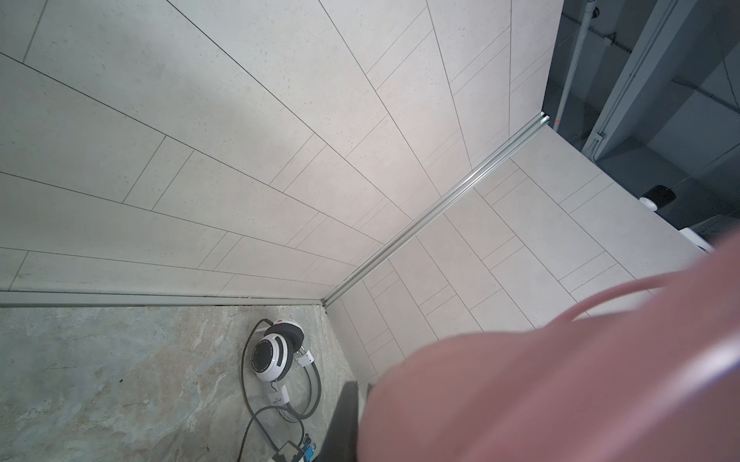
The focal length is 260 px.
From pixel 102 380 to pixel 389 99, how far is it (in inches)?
25.35

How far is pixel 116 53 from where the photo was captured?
27.1cm

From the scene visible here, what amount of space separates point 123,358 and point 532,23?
3.058 ft

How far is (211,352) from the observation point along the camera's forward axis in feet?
1.84

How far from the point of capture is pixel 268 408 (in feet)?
1.90

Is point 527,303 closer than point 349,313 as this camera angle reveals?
Yes

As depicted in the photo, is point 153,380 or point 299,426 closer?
point 153,380

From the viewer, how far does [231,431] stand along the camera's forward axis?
1.640 ft

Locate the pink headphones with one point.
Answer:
[561, 380]

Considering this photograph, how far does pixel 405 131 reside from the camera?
56.0cm

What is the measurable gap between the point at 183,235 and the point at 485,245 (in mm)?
796

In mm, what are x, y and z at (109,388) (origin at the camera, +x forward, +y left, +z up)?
(403, 387, -208)

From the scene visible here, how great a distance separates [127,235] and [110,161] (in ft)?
0.46

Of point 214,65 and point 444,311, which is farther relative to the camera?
point 444,311

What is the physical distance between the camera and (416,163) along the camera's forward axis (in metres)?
0.67

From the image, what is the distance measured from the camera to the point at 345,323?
1.02 meters

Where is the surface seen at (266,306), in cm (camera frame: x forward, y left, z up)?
(77.2, 27.1, -17.1)

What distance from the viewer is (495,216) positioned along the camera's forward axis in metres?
0.81
